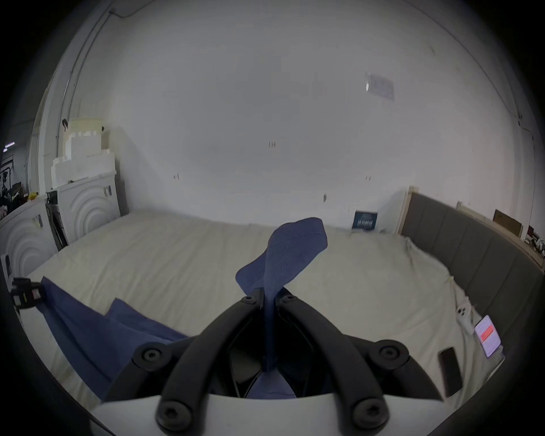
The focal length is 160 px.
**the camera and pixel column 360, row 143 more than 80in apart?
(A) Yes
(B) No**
B

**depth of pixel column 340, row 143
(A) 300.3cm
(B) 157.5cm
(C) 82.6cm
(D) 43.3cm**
C

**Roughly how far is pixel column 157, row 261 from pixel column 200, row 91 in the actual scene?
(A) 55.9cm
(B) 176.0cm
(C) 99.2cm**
C

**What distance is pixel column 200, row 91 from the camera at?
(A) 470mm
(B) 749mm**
B

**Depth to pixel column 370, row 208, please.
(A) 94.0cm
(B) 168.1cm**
A

